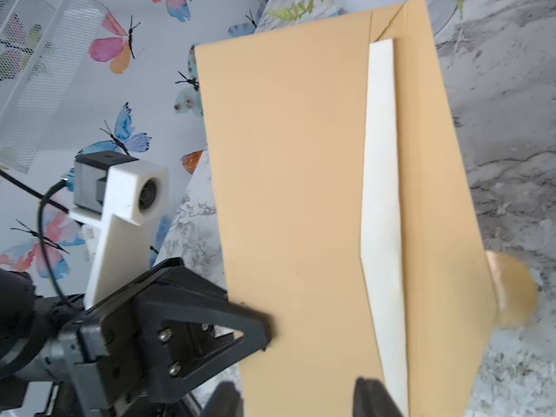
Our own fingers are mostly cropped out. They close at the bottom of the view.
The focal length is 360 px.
The separation between the fingertips and the envelope measures 12.4 cm.
